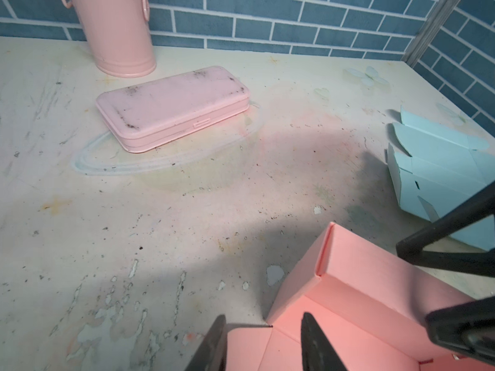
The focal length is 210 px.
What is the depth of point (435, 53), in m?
0.633
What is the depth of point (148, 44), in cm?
34.1
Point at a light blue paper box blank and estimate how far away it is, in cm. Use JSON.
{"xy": [446, 170], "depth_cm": 37.6}
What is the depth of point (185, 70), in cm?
38.6
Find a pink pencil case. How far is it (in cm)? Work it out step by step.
Position in the image: (151, 112)
Endpoints: (107, 126), (249, 91)
Size in the image = sqrt((249 - 107)^2 + (126 - 91)^2) = 146 px
Real size ≈ 20.1 cm
Distance from the camera = focal length * real size / size in the image = 210 * 20.1 / 146 = 28.9 cm
